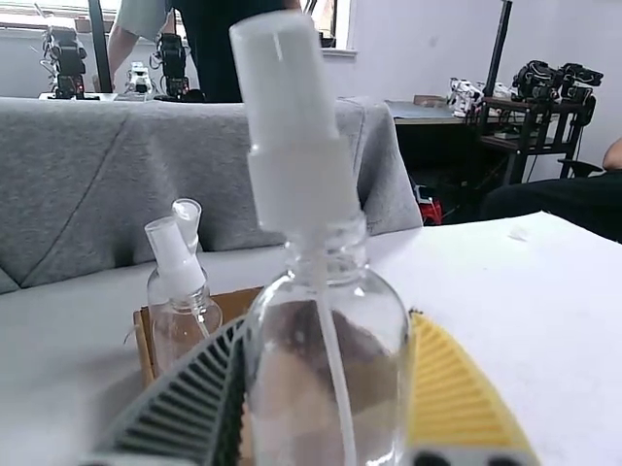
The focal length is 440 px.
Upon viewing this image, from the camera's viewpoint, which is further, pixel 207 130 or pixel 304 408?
pixel 207 130

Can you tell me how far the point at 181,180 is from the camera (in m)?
0.444

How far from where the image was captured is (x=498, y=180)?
6.359 ft

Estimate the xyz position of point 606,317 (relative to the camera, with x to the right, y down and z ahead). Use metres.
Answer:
(0.294, 0.084, 0.439)

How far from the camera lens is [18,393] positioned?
0.323m

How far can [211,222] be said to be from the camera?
49.5 cm

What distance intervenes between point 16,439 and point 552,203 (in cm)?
132.2

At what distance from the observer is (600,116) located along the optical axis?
223.2cm

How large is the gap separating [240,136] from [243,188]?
0.059 m

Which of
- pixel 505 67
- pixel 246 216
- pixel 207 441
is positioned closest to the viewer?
pixel 207 441

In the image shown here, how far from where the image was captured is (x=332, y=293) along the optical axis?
131mm

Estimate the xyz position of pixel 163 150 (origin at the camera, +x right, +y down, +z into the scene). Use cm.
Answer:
(-14.2, -7.9, 41.8)

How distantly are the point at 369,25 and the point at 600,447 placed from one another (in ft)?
8.598

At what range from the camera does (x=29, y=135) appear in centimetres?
37.6

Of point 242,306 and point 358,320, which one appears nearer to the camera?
point 358,320

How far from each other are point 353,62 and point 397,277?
7.710 feet

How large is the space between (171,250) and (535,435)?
27.1 centimetres

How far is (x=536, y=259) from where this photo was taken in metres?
0.562

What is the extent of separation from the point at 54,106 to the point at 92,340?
0.207m

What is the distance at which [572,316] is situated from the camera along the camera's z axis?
1.439 feet

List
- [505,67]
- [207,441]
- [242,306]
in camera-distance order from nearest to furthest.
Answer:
1. [207,441]
2. [242,306]
3. [505,67]

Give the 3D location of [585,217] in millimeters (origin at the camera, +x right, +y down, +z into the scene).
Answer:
(740, -43, 1194)
